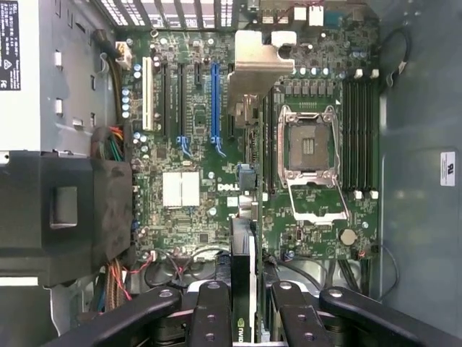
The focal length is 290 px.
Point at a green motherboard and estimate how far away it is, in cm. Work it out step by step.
Pixel: (174, 151)
Edge pixels: (126, 139), (378, 137)
Size in pixels = sqrt((378 - 126)^2 + (139 - 137)^2) = 252 px
Actual size: about 31.2 cm
Distance = focal length * actual size / size in pixels = 290 * 31.2 / 252 = 35.9 cm
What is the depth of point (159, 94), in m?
0.350
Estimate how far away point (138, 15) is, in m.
0.315
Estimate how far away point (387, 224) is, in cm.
34.2
